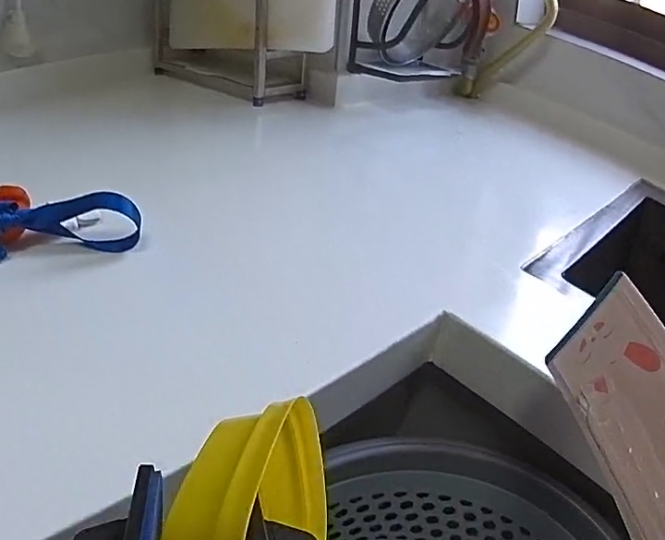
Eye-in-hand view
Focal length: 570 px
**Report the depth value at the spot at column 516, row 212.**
Estimated at 18.6in.

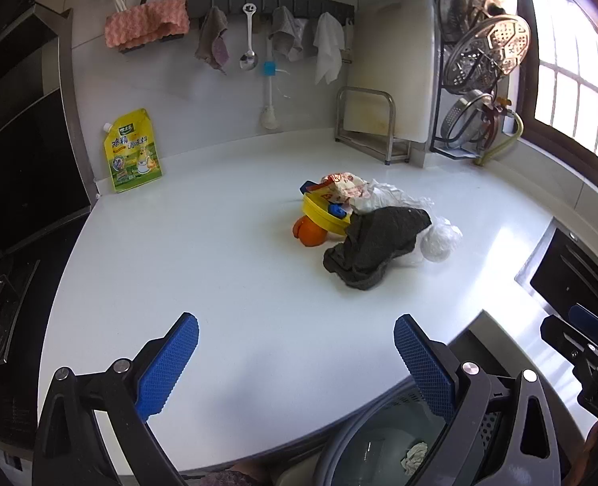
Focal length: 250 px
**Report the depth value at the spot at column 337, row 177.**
Estimated at 12.5in.

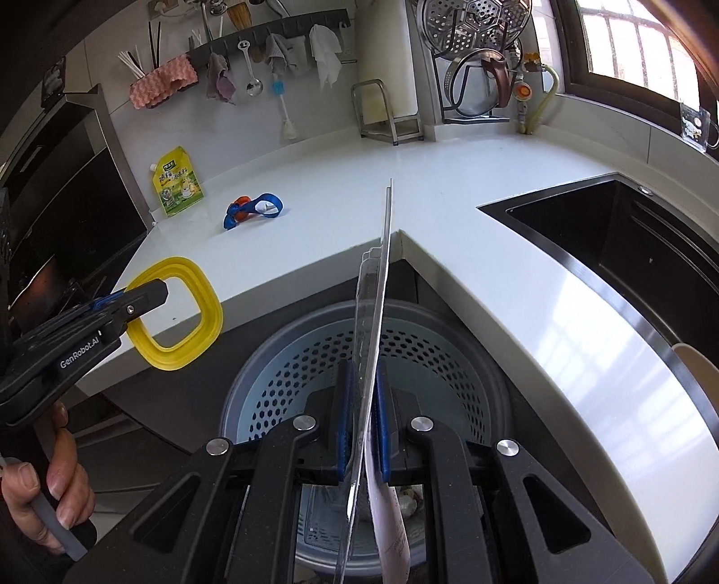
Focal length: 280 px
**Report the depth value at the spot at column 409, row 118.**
Estimated at 20.2in.

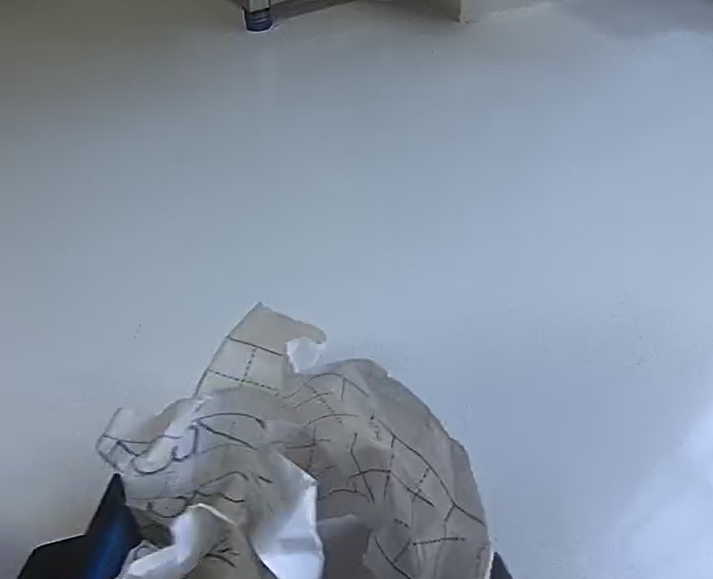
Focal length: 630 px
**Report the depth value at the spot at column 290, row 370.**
Estimated at 4.3in.

